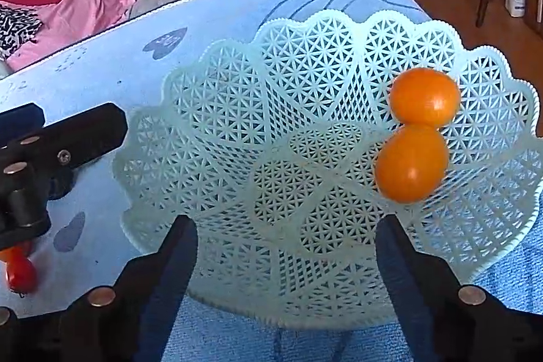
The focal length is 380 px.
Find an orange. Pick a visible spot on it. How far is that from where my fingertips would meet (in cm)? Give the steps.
Where the fingertips would meet: at (285, 232), depth: about 12.9 cm
Orange: at (411, 165), depth: about 17.5 cm
Ahead = object depth - fingertip depth = 17.5 - 12.9 = 4.6 cm
Right of the fingertips: about 6.1 cm
Down from the fingertips: about -1.9 cm
Distance = sqrt(ahead^2 + right^2 + down^2) = sqrt(4.6^2 + 6.1^2 + (-1.9)^2) = 7.9 cm
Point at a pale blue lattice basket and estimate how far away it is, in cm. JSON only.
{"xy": [262, 140], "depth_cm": 25.0}
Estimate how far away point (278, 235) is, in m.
0.192
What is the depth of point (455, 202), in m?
0.167
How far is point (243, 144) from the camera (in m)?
0.243
